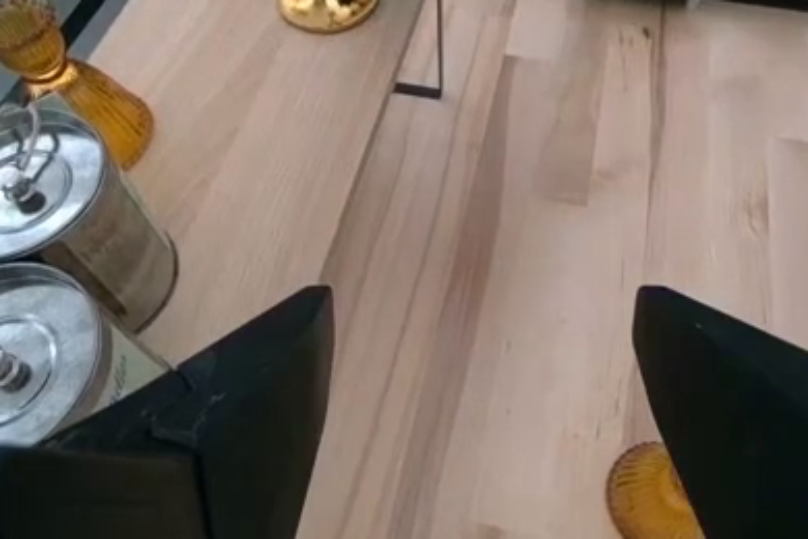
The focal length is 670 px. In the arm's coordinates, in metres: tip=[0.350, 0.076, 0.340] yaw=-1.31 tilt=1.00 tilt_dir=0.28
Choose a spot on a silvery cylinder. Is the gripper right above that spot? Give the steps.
Silvery cylinder: pixel (52, 210)
Where the gripper would land: below the picture
Offset right in the picture: about -0.162 m
Offset up in the picture: about 0.106 m
Picture right, in the arm's axes = (cos(yaw), sin(yaw)) = (cos(-1.31), sin(-1.31)) = (0.258, -0.966)
Picture up, in the arm's axes = (-sin(yaw), cos(yaw)) = (0.966, 0.258)
Move = offset right * picture right + offset up * picture up = -0.162 * (0.258, -0.966) + 0.106 * (0.966, 0.258) = (0.061, 0.184) m
Goal = tip + move = (0.350, 0.076) + (0.061, 0.184) = (0.411, 0.260) m
Distance to move = sqrt(0.061^2 + 0.184^2) = 0.194 m
Lined up (within 0.02 m)? 0.194 >= 0.02, so no
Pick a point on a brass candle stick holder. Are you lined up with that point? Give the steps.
Brass candle stick holder: pixel (328, 3)
Where the gripper would land: below the picture
Offset right in the picture: about -0.082 m
Offset up in the picture: about 0.324 m
Picture right, in the arm's axes = (cos(yaw), sin(yaw)) = (cos(-1.31), sin(-1.31)) = (0.258, -0.966)
Picture up, in the arm's axes = (-sin(yaw), cos(yaw)) = (0.966, 0.258)
Move = offset right * picture right + offset up * picture up = -0.082 * (0.258, -0.966) + 0.324 * (0.966, 0.258) = (0.292, 0.163) m
Goal = tip + move = (0.350, 0.076) + (0.292, 0.163) = (0.642, 0.239) m
Distance to move = sqrt(0.292^2 + 0.163^2) = 0.334 m
Lined up (within 0.02 m)? 0.334 >= 0.02, so no
